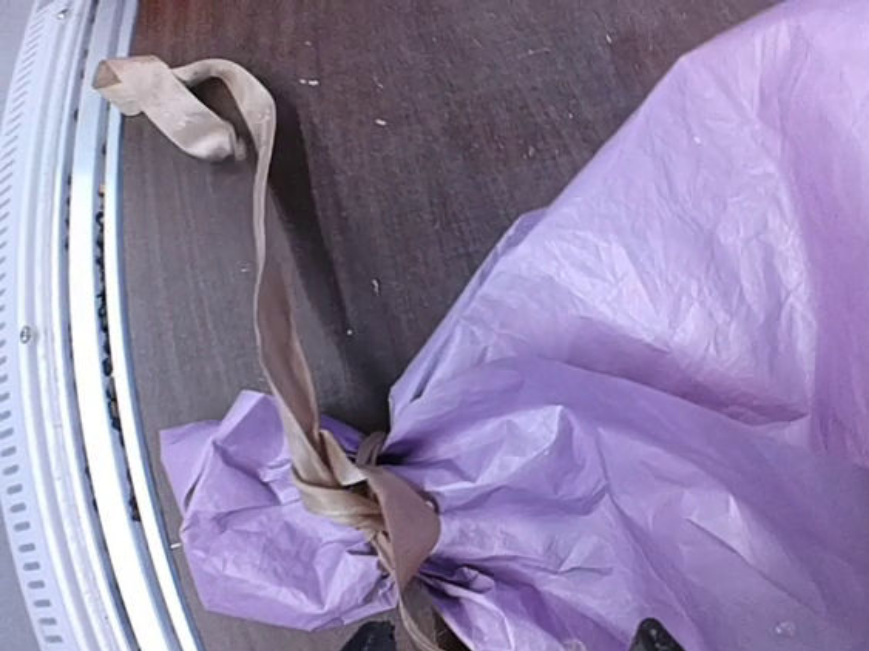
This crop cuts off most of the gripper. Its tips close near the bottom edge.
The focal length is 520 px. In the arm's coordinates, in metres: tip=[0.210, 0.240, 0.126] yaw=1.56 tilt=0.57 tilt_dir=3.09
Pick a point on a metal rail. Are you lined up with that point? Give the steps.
Metal rail: pixel (62, 386)
Spot straight below the gripper: (504, 563)
Error right in the image ≈ -0.239 m
Error up in the image ≈ 0.066 m
Image right, in the arm's axes = (cos(yaw), sin(yaw)) = (cos(1.56), sin(1.56)) = (0.011, 1.000)
Image up, in the arm's axes = (-sin(yaw), cos(yaw)) = (-1.000, 0.011)
Move = error right × image right + error up × image up = -0.239 × (0.011, 1.000) + 0.066 × (-1.000, 0.011) = (-0.069, -0.238) m
Target = tip + move = (0.210, 0.240) + (-0.069, -0.238) = (0.141, 0.002) m
Distance to move = √((-0.069)² + (-0.238)²) = 0.248 m
Lined up (within 0.02 m)? 0.248 ≥ 0.02, so no
